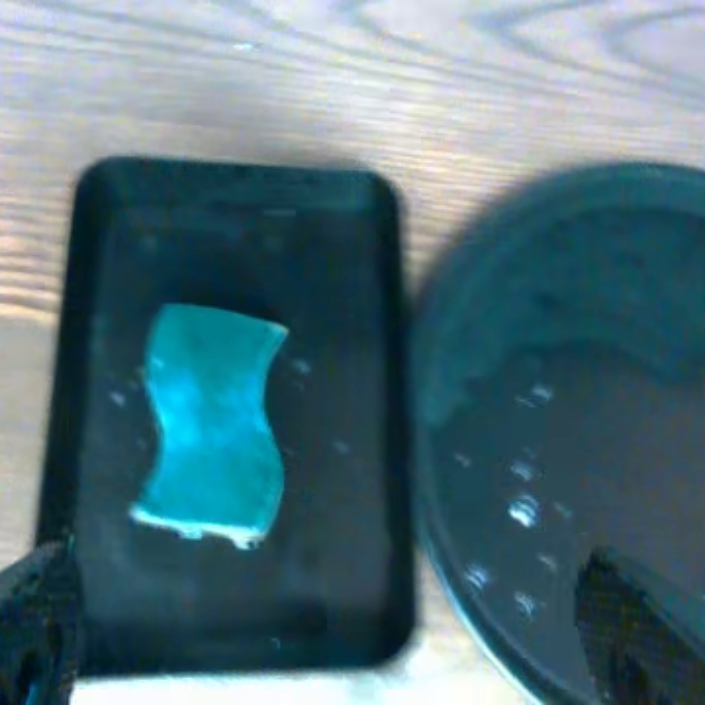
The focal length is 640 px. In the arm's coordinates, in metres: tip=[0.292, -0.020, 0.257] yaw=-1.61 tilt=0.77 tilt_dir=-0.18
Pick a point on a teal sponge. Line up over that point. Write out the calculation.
Teal sponge: pixel (212, 449)
Spot straight below the gripper: (260, 560)
Gap right in the picture ≈ -0.027 m
Gap up in the picture ≈ 0.055 m
Picture right, in the arm's axes = (cos(yaw), sin(yaw)) = (cos(-1.61), sin(-1.61)) = (-0.039, -0.999)
Picture up, in the arm's axes = (-sin(yaw), cos(yaw)) = (0.999, -0.039)
Move = gap right × picture right + gap up × picture up = -0.027 × (-0.039, -0.999) + 0.055 × (0.999, -0.039) = (0.056, 0.025) m
Goal = tip + move = (0.292, -0.020) + (0.056, 0.025) = (0.348, 0.005) m
Distance to move = √(0.056² + 0.025²) = 0.061 m
Already lined up (within 0.02 m)? 0.061 ≥ 0.02, so no
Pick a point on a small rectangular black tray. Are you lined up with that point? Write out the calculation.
Small rectangular black tray: pixel (367, 392)
Spot straight below the gripper: (260, 560)
Gap right in the picture ≈ 0.058 m
Gap up in the picture ≈ 0.095 m
Picture right, in the arm's axes = (cos(yaw), sin(yaw)) = (cos(-1.61), sin(-1.61)) = (-0.039, -0.999)
Picture up, in the arm's axes = (-sin(yaw), cos(yaw)) = (0.999, -0.039)
Move = gap right × picture right + gap up × picture up = 0.058 × (-0.039, -0.999) + 0.095 × (0.999, -0.039) = (0.093, -0.062) m
Goal = tip + move = (0.292, -0.020) + (0.093, -0.062) = (0.385, -0.082) m
Distance to move = √(0.093² + (-0.062)²) = 0.112 m
Lined up (within 0.02 m)? 0.112 ≥ 0.02, so no
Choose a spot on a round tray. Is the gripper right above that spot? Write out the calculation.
Round tray: pixel (682, 431)
Spot straight below the gripper: (260, 560)
Gap right in the picture ≈ 0.255 m
Gap up in the picture ≈ 0.078 m
Picture right, in the arm's axes = (cos(yaw), sin(yaw)) = (cos(-1.61), sin(-1.61)) = (-0.039, -0.999)
Picture up, in the arm's axes = (-sin(yaw), cos(yaw)) = (0.999, -0.039)
Move = gap right × picture right + gap up × picture up = 0.255 × (-0.039, -0.999) + 0.078 × (0.999, -0.039) = (0.068, -0.258) m
Goal = tip + move = (0.292, -0.020) + (0.068, -0.258) = (0.360, -0.278) m
Distance to move = √(0.068² + (-0.258)²) = 0.267 m
Lined up (within 0.02 m)? 0.267 ≥ 0.02, so no
